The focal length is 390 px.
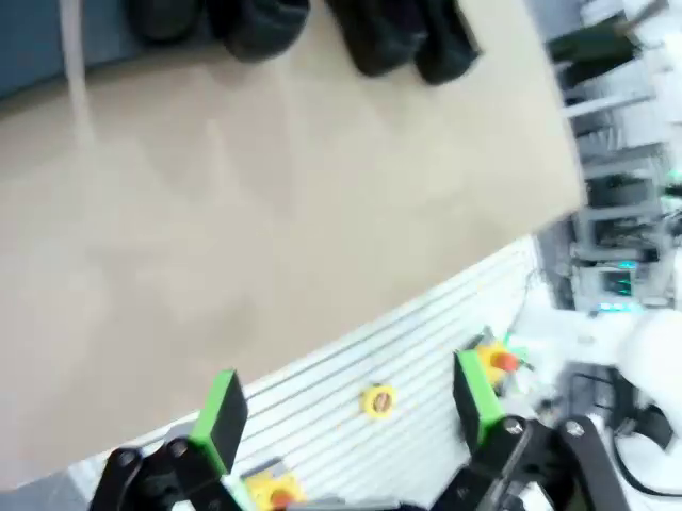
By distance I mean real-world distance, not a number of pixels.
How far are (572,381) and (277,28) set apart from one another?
2996 millimetres

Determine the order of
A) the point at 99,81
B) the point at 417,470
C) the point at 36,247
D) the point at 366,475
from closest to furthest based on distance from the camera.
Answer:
the point at 36,247 < the point at 99,81 < the point at 366,475 < the point at 417,470

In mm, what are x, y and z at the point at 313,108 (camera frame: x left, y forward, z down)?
(36, 454, -191)

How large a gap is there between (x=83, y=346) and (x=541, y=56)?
1.002 meters

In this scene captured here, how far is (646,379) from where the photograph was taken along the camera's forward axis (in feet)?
1.686

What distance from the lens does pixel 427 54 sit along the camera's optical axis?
0.497 m

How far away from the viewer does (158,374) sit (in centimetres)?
36.2

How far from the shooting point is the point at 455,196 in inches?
22.51

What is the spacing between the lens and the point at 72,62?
1.014 ft

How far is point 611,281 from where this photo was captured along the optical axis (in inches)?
92.43

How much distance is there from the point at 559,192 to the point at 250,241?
0.664 metres

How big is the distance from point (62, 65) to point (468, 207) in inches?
22.56

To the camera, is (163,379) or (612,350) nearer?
(163,379)

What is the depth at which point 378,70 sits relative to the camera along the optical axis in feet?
1.523

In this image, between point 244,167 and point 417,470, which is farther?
point 417,470

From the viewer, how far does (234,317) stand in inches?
16.03

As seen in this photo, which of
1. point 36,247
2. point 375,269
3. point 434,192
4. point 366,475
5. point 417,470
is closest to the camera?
point 36,247

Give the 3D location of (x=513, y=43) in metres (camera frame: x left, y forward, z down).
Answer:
(-0.359, 0.669, -0.462)

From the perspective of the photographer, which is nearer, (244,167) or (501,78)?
(244,167)

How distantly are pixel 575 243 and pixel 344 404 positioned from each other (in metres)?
2.481

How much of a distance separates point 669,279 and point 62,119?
2999 mm

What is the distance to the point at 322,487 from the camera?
604mm

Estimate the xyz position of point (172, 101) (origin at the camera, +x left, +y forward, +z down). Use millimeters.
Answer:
(187, 370, -176)
